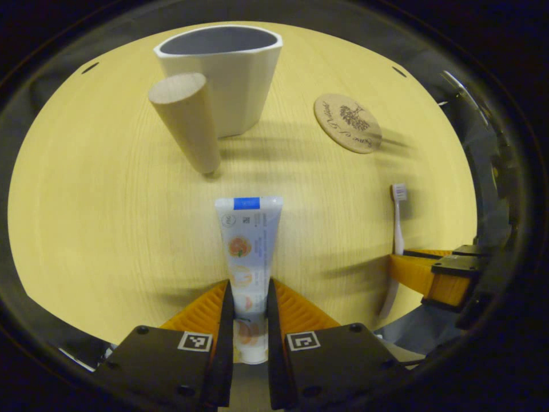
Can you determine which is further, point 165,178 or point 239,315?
point 165,178

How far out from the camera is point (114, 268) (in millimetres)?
129

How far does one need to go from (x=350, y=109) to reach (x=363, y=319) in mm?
330

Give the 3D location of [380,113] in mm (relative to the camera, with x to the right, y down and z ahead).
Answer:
(183, -171, 226)

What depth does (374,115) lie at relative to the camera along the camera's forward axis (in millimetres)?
221

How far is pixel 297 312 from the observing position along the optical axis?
0.093 m

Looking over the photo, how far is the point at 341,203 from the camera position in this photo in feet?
0.618

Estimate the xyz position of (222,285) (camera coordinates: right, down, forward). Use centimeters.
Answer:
(-4.1, 7.5, 13.2)

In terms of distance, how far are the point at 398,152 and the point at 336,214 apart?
0.169 m

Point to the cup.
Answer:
(221, 75)

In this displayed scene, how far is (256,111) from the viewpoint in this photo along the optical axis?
14.6cm

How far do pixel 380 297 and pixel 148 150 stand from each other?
35.7cm

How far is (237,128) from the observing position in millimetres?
159

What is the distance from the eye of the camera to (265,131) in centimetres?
18.2

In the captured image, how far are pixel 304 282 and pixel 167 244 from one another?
0.470 ft

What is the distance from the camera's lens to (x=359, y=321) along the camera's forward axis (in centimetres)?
17.9

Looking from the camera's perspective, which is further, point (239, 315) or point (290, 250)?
point (290, 250)
